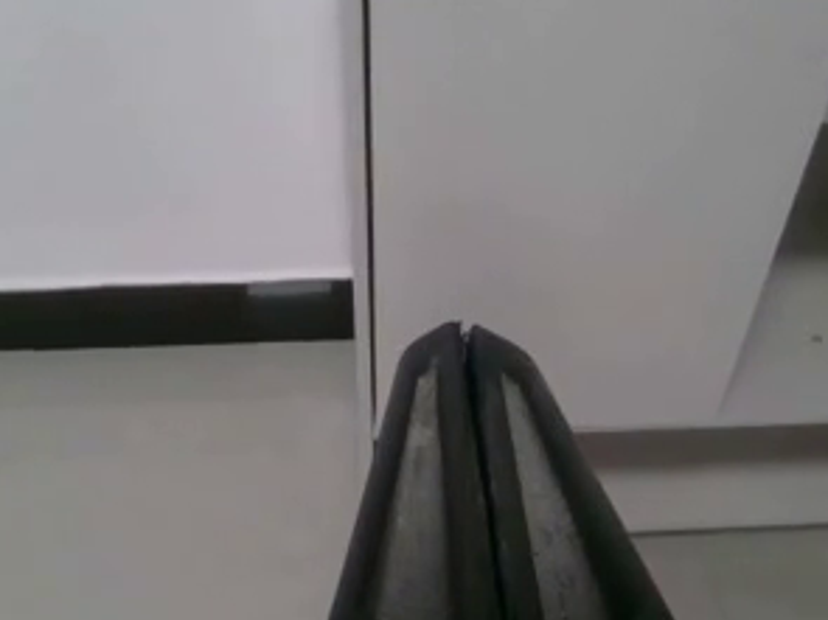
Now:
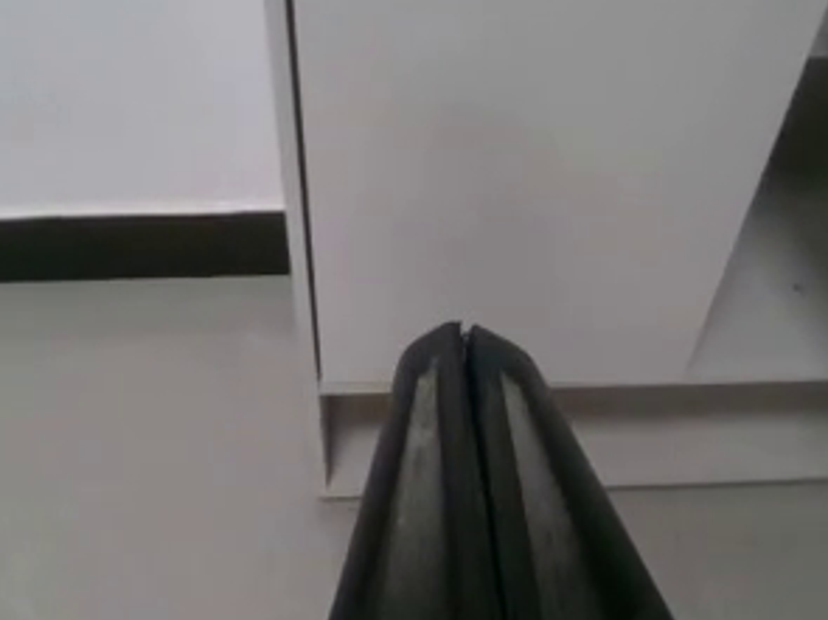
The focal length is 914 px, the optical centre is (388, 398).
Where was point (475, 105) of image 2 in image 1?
[528, 164]
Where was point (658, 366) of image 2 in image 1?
[691, 409]
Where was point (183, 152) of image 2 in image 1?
[235, 225]
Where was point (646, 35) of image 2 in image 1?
[680, 100]
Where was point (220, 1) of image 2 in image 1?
[275, 86]
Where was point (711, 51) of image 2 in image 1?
[738, 114]
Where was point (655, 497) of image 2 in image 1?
[689, 542]
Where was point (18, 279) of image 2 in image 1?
[74, 345]
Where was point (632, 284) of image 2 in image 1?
[668, 329]
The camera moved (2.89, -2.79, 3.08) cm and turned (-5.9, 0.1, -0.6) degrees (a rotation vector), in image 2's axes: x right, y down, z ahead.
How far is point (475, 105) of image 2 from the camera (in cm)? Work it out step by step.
Same point in image 1: (528, 164)
Lens distortion: small
Without the rotation = (528, 164) rotated by (5.9, -0.1, 0.6) degrees = (534, 62)
Parallax in x = 534 − 475 = 59 px
Pixels from centre = 534 − 388 = 146 px
Depth = (focal length × move right − pixels from centre × move ahead) / parallax = (914 × 2.89 − 146 × 3.08) / 59 = (2641.46 − 449.68) / 59 = 2191.78 / 59 = 37.1 cm
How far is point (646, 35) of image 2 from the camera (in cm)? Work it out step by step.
Same point in image 1: (680, 100)
Lens distortion: small
Without the rotation = (680, 100) rotated by (5.9, -0.1, 0.6) degrees = (694, -5)
Parallax in x = 694 − 646 = 48 px
Pixels from centre = 694 − 388 = 306 px
Depth = (focal length × move right − pixels from centre × move ahead) / parallax = (914 × 2.89 − 306 × 3.08) / 48 = (2641.46 − 942.48) / 48 = 1698.98 / 48 = 35.4 cm
